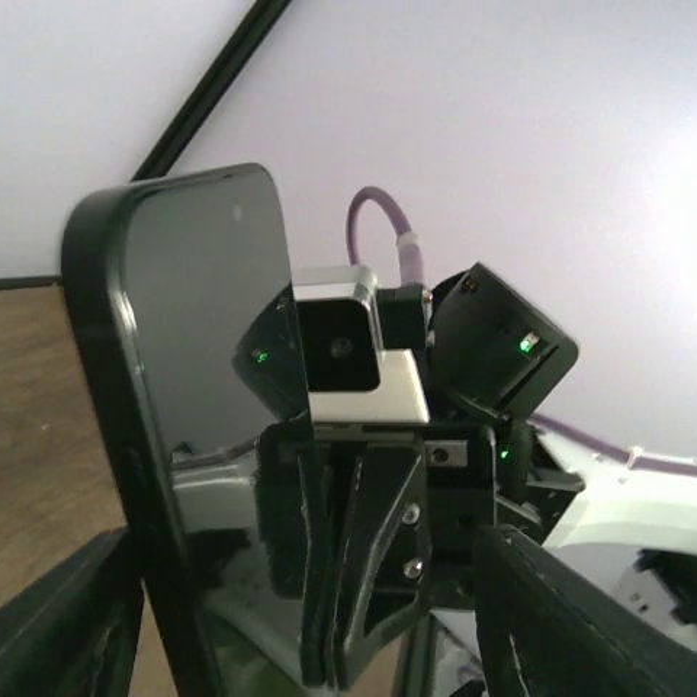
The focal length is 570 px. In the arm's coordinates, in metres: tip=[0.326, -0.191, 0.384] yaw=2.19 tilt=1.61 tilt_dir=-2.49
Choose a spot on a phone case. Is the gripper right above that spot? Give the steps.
Phone case: at (100, 350)
Where the gripper would land: below the image
Error right in the image ≈ -0.046 m
Error up in the image ≈ -0.011 m (as if seen from straight overhead; perspective puts the point's pixel above the landing spot)
Image right, in the arm's axes = (cos(yaw), sin(yaw)) = (cos(2.19), sin(2.19)) = (-0.580, 0.814)
Image up, in the arm's axes = (-sin(yaw), cos(yaw)) = (-0.814, -0.580)
Move = error right × image right + error up × image up = -0.046 × (-0.580, 0.814) + (-0.011) × (-0.814, -0.580) = (0.036, -0.031) m
Goal = tip + move = (0.326, -0.191) + (0.036, -0.031) = (0.362, -0.222) m
Distance to move = √(0.036² + (-0.031)²) = 0.048 m
Lined up (within 0.02 m)? 0.048 ≥ 0.02, so no
